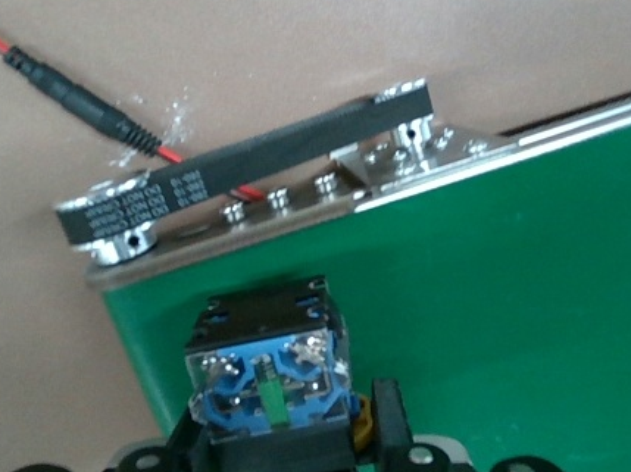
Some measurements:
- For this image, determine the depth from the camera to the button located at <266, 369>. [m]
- 0.135 meters
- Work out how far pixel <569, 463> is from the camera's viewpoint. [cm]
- 20.7 centimeters
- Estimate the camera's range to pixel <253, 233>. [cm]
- 16.7 centimeters
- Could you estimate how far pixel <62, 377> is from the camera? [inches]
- 9.5 inches
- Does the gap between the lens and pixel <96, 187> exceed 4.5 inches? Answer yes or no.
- Yes
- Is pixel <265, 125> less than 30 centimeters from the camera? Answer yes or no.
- Yes
